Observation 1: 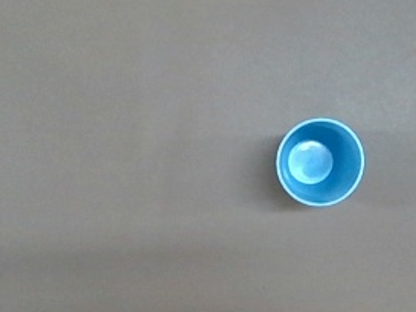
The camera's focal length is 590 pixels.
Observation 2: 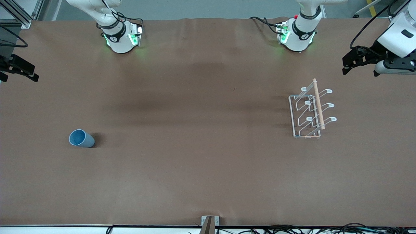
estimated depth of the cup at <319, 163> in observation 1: 62.5 cm.
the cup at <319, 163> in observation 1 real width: 8.8 cm.
